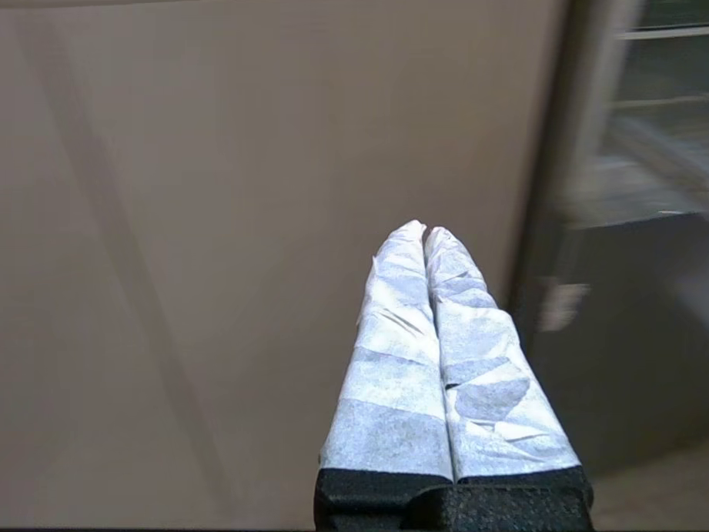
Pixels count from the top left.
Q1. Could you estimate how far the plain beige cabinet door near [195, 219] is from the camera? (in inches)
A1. 22.5 in.

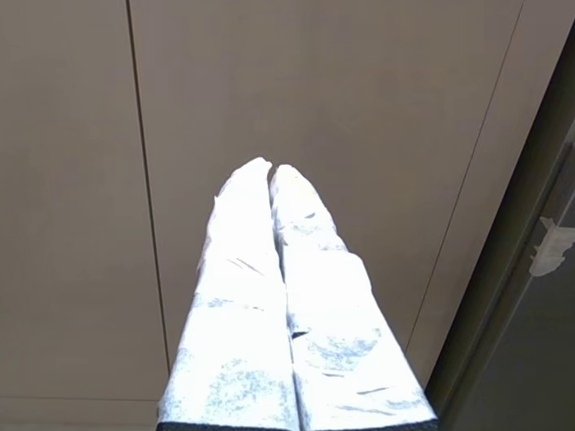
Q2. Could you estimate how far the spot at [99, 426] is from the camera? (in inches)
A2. 49.3 in.

